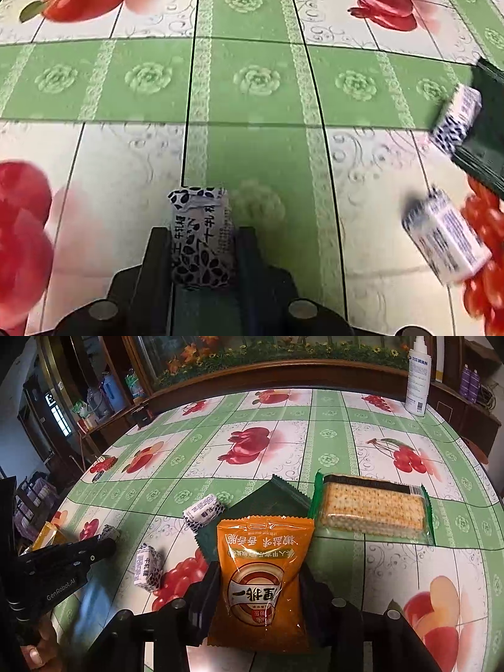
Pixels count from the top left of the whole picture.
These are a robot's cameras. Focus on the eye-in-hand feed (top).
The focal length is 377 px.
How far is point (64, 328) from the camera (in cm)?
7.0
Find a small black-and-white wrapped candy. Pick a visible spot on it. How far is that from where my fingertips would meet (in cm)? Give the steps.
Where the fingertips would meet: pixel (199, 239), depth ≈ 13.1 cm
Small black-and-white wrapped candy: pixel (199, 222), depth ≈ 12.0 cm
Ahead = object depth - fingertip depth = 12.0 - 13.1 = -1.1 cm
Right of the fingertips ≈ 0.0 cm
Down from the fingertips ≈ -0.8 cm
Total distance = √(ahead² + right² + down²) = √((-1.1)² + 0.0² + (-0.8)²) = 1.4 cm
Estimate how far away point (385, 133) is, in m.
0.161
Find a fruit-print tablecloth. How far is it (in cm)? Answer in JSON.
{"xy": [255, 82], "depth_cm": 17.9}
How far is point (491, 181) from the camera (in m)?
0.139
